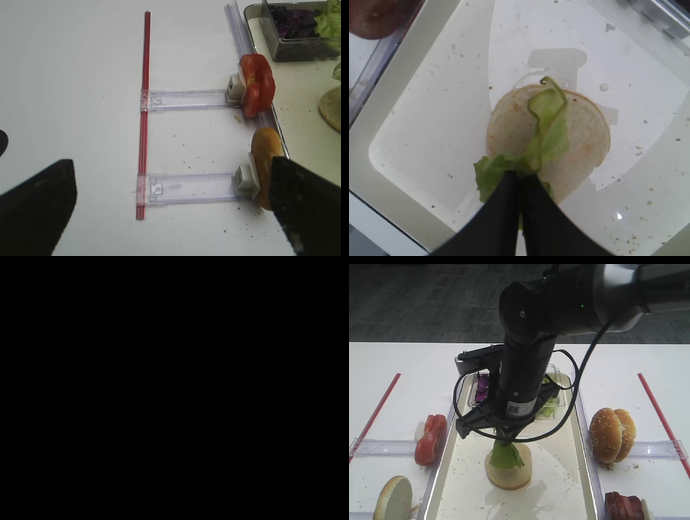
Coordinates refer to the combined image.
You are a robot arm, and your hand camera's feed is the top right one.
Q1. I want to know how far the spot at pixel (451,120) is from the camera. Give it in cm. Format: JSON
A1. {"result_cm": 21}

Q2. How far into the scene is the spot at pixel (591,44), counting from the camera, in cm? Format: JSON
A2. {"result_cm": 18}

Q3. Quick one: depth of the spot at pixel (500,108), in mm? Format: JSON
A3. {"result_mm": 190}

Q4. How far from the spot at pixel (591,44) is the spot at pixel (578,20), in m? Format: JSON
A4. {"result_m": 0.02}

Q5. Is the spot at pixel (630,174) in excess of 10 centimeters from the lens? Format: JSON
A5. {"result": true}

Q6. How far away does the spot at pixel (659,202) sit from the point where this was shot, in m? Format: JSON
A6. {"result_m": 0.20}

